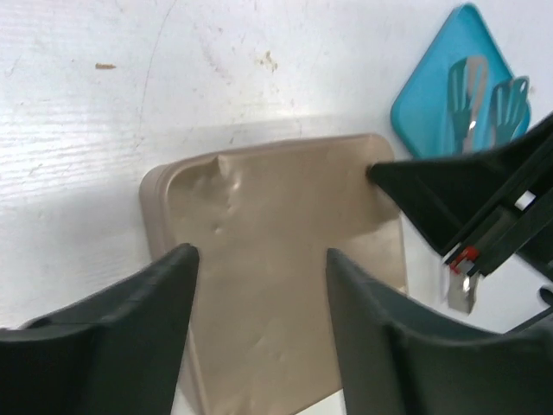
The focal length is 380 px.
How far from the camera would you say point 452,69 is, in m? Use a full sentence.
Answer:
The distance from the camera to point 452,69 is 0.408 meters.
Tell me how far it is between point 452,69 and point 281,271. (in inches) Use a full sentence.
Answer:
The vector from point 452,69 to point 281,271 has a length of 12.4 inches.
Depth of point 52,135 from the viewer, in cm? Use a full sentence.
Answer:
The range from the camera to point 52,135 is 23.3 centimeters.
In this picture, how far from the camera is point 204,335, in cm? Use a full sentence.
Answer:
The distance from the camera to point 204,335 is 22.0 centimeters.
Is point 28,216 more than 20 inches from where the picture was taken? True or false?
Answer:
false
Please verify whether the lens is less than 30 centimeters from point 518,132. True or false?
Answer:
false
